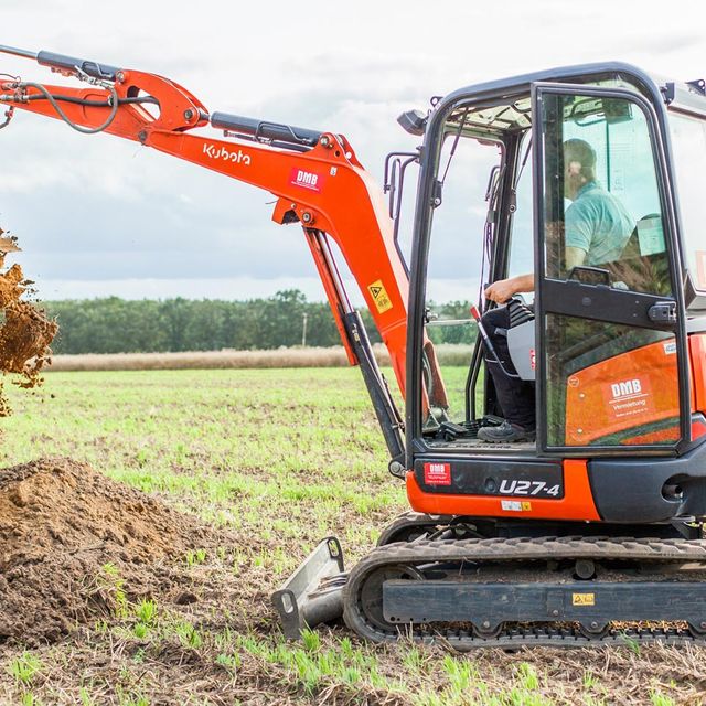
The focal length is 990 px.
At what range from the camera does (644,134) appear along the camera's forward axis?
5402 mm

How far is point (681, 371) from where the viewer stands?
17.7 feet

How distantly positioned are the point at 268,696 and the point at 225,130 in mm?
4074

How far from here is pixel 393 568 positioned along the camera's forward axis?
5.95m

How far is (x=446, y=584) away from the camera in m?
5.76

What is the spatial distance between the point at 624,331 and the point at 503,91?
5.07 feet

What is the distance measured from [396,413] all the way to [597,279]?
1793mm

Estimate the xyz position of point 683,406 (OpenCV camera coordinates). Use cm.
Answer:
(180, 29, 542)

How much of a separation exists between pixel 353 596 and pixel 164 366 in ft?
127

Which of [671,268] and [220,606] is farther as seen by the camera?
[220,606]

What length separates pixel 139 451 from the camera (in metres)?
14.0

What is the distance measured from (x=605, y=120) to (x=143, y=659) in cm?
405

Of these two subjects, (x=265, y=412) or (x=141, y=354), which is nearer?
(x=265, y=412)

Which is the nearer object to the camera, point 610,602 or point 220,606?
point 610,602

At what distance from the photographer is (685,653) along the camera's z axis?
5.47 m

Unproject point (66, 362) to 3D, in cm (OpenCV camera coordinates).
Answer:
(-1269, 42, 4397)

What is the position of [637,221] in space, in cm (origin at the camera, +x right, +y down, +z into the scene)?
(156, -73, 546)

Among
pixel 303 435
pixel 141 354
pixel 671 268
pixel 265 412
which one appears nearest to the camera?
pixel 671 268

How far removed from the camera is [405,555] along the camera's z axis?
19.0 ft

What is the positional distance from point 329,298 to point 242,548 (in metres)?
2.53

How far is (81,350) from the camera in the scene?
5362cm

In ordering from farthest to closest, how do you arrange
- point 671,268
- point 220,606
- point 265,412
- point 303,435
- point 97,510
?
1. point 265,412
2. point 303,435
3. point 97,510
4. point 220,606
5. point 671,268

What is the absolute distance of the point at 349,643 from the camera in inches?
226
